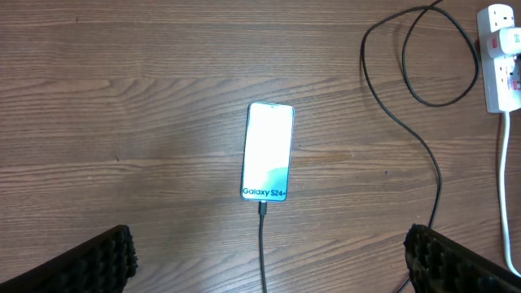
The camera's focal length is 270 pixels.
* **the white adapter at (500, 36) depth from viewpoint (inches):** 19
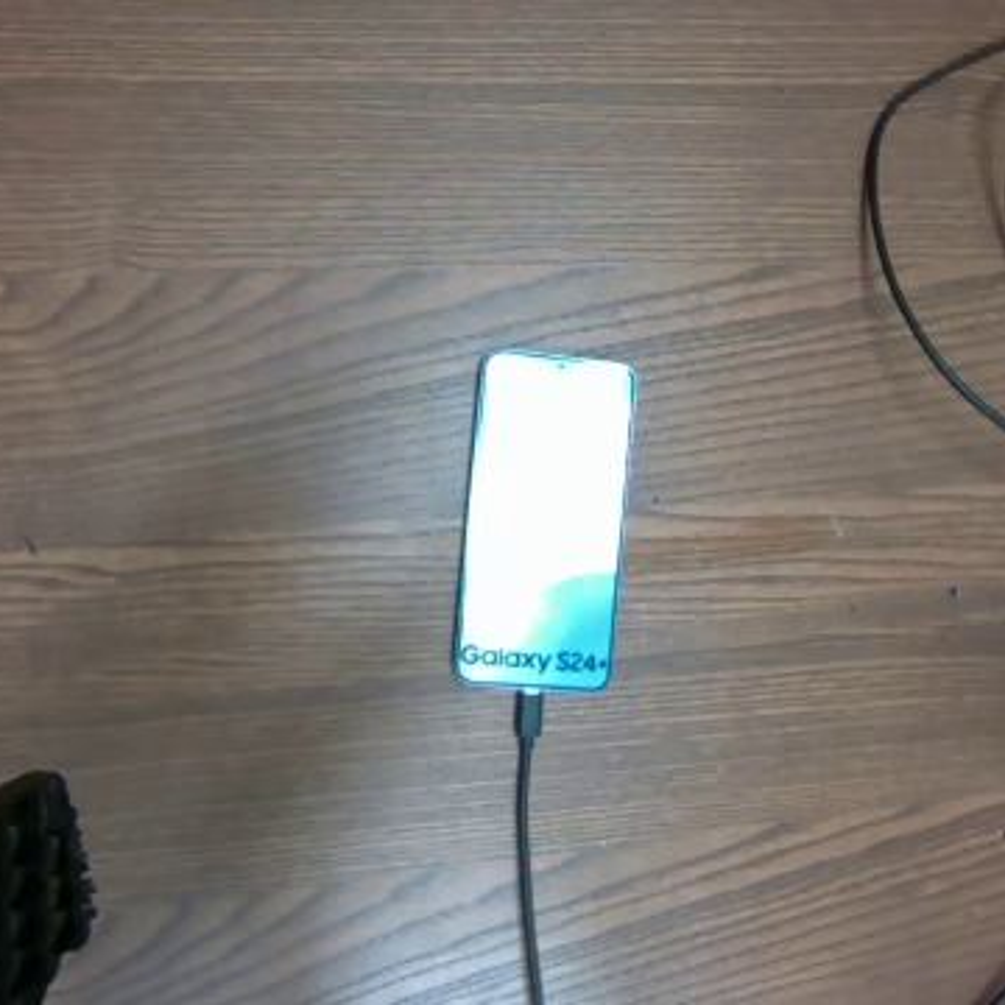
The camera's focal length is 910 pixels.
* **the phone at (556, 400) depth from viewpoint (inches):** 17
